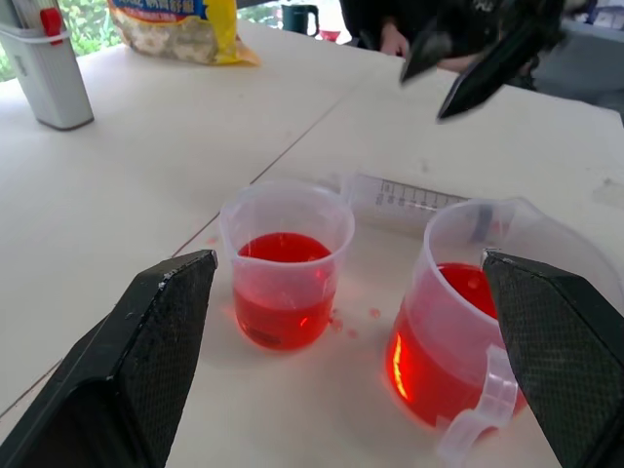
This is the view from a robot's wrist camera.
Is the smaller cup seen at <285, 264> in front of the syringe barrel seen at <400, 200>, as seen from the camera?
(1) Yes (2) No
(1)

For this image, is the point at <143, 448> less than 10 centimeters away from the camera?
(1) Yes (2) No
(1)

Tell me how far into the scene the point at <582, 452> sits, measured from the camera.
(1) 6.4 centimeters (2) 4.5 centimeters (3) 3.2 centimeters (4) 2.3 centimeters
(1)

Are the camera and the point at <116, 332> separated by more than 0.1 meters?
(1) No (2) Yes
(1)

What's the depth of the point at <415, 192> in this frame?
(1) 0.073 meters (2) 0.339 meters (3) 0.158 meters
(2)

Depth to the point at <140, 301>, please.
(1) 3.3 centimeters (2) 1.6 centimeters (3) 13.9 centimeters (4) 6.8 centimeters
(4)

